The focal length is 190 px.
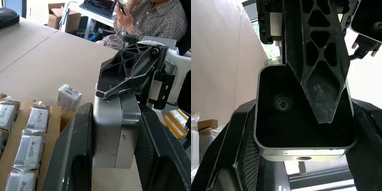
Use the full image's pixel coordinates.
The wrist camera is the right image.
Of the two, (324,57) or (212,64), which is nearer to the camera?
(324,57)

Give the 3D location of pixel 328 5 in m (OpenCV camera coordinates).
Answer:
(0.020, -0.042, 0.085)

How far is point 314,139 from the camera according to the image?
7.6 cm

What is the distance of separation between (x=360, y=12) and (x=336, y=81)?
0.284 feet

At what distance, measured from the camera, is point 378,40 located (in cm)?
14.4

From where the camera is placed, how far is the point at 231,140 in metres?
0.065

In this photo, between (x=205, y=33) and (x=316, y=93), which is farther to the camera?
(x=205, y=33)

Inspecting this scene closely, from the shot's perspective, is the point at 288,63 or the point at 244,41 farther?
the point at 244,41

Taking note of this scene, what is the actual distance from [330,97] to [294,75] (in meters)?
0.018

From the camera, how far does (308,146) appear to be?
0.245 ft

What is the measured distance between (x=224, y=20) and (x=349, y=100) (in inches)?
16.23

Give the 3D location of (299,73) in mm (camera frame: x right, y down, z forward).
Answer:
(6, -10, 80)

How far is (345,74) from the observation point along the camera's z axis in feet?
0.254

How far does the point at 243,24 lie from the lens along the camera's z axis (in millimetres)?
561

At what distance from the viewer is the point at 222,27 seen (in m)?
0.395

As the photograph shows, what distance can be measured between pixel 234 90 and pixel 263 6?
0.282 m

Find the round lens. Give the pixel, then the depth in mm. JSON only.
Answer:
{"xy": [282, 102], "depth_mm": 83}

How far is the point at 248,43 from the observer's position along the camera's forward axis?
55.0 centimetres
